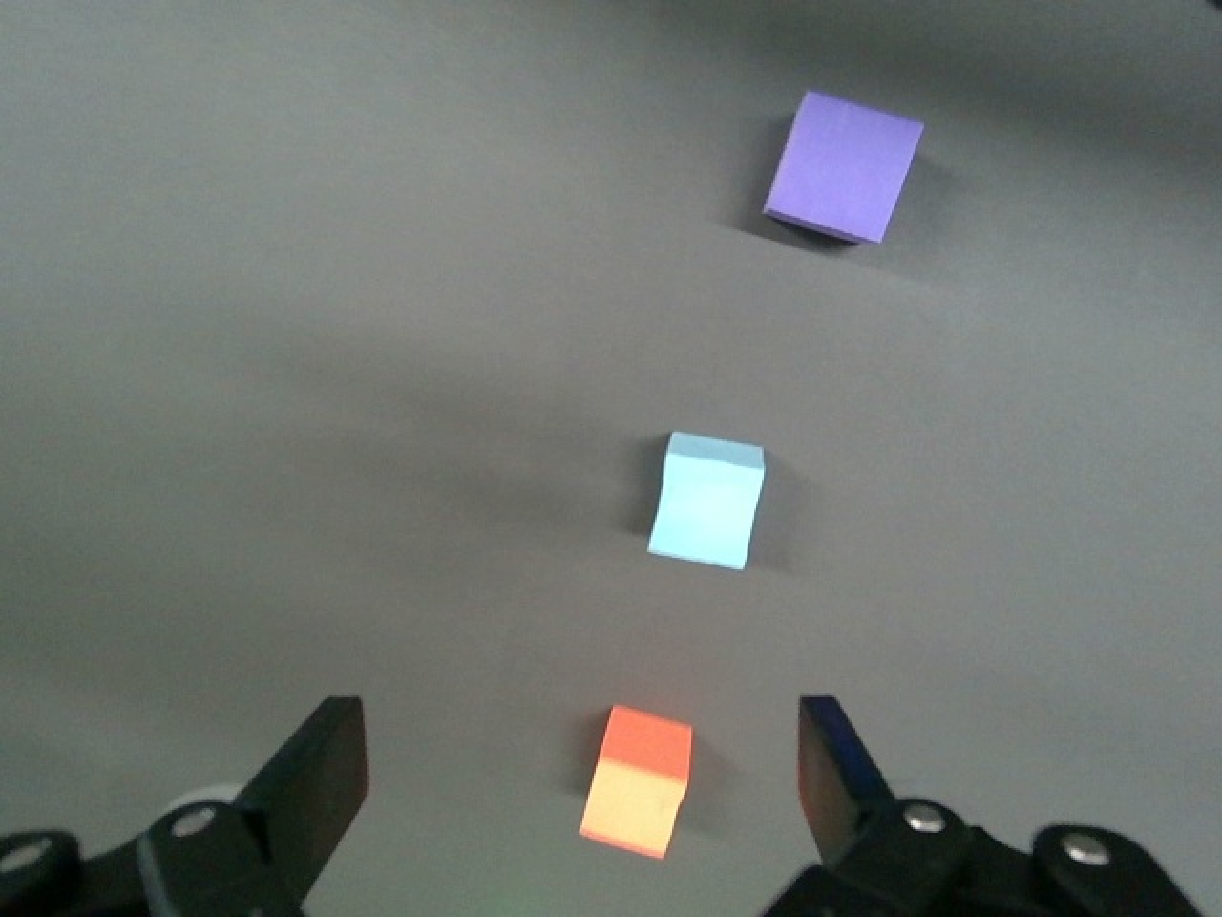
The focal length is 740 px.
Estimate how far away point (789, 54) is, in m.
0.423
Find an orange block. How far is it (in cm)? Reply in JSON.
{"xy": [638, 780], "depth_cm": 48.2}
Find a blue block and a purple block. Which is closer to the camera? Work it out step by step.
Blue block: pixel (709, 501), depth ~ 43.7 cm
Purple block: pixel (846, 167), depth ~ 38.2 cm
Depths: 38.2 < 43.7
Closer to the camera: purple block
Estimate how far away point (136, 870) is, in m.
0.102
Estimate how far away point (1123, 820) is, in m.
0.509
